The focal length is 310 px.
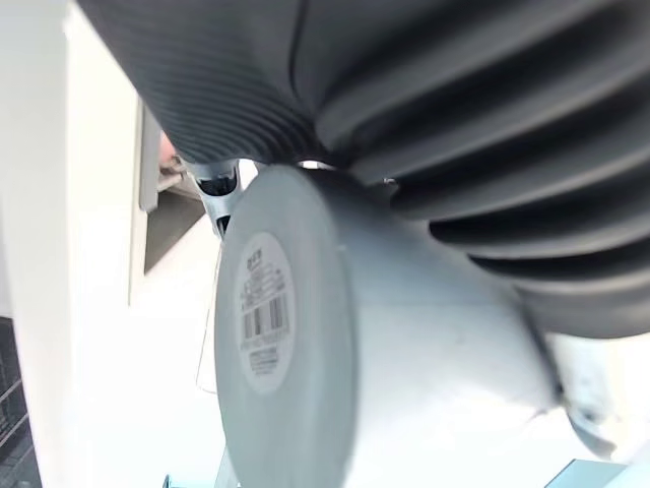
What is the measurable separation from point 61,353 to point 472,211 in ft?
1.15

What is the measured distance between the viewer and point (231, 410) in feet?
0.30

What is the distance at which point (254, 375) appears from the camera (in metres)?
0.08

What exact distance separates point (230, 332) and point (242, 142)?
56 mm

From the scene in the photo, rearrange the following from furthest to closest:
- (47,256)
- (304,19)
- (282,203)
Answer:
(47,256) > (282,203) > (304,19)

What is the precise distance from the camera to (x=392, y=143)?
0.06 metres

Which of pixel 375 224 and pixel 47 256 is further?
pixel 47 256

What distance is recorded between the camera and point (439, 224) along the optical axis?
0.07 m

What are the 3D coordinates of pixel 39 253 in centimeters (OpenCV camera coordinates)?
(-21.4, 0.1, 22.0)

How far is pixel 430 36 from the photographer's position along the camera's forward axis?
45mm

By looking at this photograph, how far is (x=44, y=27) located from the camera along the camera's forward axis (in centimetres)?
16.6

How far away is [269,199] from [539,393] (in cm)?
7.8

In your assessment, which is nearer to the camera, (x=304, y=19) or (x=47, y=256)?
(x=304, y=19)

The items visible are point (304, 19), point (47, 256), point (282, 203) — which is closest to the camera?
point (304, 19)

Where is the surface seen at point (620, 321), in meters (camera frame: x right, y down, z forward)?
(0.052, 0.013, 0.056)

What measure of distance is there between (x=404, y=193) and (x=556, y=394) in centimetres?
5.8

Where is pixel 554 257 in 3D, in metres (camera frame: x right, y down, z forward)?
(0.042, 0.001, 0.059)

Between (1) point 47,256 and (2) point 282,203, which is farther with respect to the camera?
(1) point 47,256

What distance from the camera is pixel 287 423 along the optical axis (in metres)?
0.07

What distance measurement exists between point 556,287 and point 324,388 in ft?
0.16

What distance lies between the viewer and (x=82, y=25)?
17.6 cm

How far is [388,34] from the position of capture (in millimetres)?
47

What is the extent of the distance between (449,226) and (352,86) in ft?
0.11
